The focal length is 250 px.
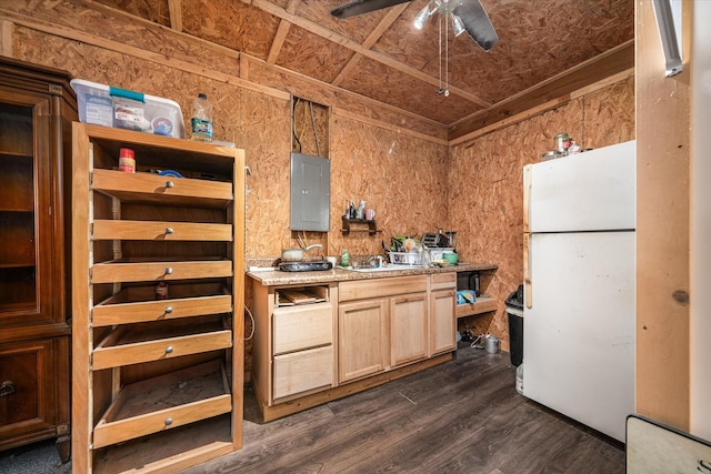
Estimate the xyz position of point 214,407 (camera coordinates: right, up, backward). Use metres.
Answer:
(-0.78, -0.94, -1.40)

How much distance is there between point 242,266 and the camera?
145cm

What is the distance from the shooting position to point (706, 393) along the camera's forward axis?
2.10 feet

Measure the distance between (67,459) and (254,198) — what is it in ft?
6.08

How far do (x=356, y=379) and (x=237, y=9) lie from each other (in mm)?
2747

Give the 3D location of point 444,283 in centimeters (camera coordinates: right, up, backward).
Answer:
(85, -45, -242)

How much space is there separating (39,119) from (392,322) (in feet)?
8.09

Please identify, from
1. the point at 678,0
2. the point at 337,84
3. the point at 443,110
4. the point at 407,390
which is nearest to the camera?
the point at 678,0

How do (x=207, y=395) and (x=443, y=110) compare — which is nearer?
(x=207, y=395)

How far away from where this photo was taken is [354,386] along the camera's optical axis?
1962 millimetres

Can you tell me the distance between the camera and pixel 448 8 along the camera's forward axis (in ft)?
4.54

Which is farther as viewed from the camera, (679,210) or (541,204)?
(541,204)

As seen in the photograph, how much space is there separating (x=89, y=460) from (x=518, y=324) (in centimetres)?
282

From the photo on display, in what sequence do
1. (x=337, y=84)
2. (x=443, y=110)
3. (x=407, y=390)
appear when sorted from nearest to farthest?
(x=407, y=390) < (x=337, y=84) < (x=443, y=110)

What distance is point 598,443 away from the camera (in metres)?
1.49

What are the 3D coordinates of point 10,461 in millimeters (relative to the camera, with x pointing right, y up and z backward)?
(-1798, -1170, -1318)

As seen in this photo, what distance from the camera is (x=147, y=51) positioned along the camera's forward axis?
1.82 m

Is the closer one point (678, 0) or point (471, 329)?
point (678, 0)

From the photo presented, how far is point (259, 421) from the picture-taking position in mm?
1667

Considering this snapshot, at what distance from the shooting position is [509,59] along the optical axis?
2143 millimetres

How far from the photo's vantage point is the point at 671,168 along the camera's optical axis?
2.24ft

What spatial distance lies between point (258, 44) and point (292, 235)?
158cm

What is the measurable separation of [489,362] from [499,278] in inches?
35.5
